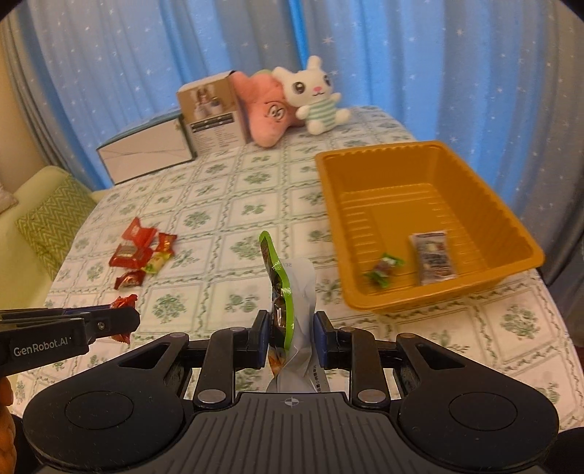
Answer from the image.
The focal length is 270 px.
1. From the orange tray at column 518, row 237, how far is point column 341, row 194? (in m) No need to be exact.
I'd say 0.27 m.
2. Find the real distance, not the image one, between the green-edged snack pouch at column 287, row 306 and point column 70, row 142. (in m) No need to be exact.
That's roughly 1.63 m.
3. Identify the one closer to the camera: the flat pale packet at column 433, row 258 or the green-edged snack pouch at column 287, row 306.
The green-edged snack pouch is closest.
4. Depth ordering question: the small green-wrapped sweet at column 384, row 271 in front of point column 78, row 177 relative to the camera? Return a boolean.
True
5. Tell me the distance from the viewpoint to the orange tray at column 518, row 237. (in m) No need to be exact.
0.22 m or so.
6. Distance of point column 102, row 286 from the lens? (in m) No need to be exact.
Maybe 0.38 m.
